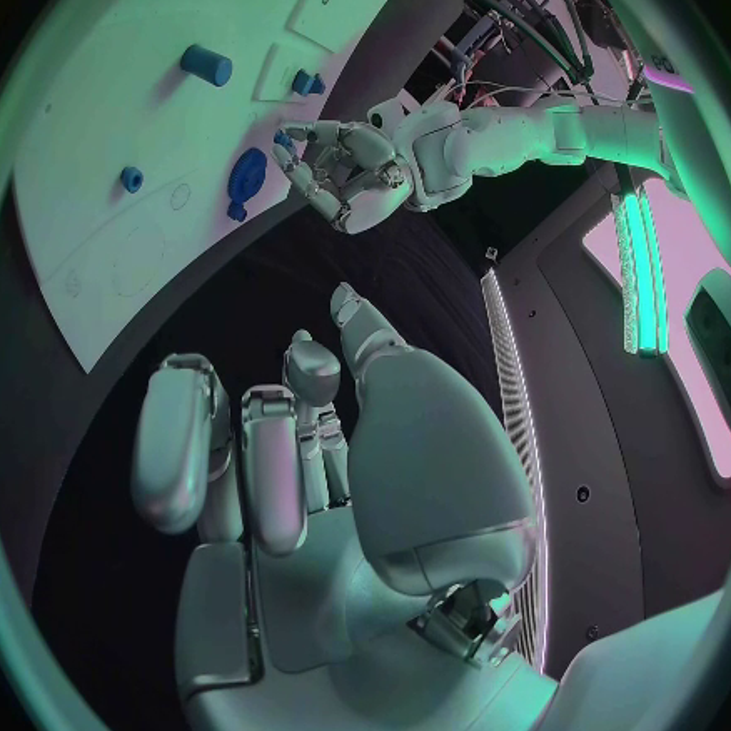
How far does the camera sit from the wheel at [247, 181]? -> about 0.2 metres
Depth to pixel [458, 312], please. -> about 1.9 metres
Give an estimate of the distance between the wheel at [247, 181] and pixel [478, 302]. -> about 2.8 metres
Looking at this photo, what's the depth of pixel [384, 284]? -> about 1.3 metres
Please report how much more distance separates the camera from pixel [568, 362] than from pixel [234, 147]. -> about 1.2 metres
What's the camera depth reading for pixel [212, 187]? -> about 0.2 metres
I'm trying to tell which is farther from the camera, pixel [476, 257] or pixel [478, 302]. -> pixel [476, 257]
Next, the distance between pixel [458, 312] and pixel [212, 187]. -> about 2.0 metres
